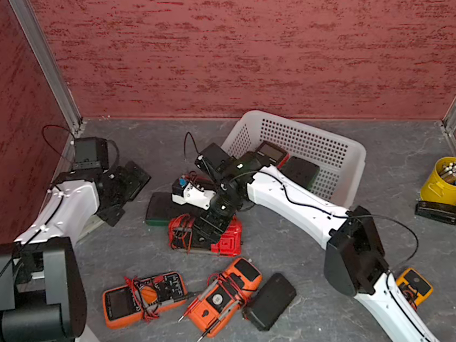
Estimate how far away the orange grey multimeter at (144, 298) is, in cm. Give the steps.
Opposite edges: (103, 310), (186, 287)
True size ≈ 17.7 cm
Size in the image = √((186 - 103)² + (310 - 287)²) = 86 px
Focal length ≈ 390 px
Distance = focal length × true size / size in the image = 390 × 17.7 / 86 = 80.3 cm
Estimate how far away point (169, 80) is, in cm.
115.0
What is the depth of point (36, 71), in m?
1.063
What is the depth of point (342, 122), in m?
1.242
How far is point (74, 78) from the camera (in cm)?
115.4
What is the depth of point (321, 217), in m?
0.631
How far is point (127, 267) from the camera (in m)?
0.930
